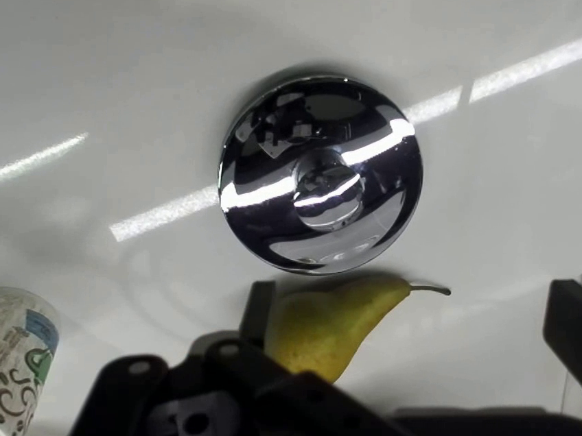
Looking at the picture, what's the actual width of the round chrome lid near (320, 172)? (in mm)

about 125 millimetres

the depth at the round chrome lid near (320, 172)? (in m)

about 0.305 metres

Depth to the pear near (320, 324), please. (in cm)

about 31.2 centimetres

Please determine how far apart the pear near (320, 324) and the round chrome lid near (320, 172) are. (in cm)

about 9.4 centimetres

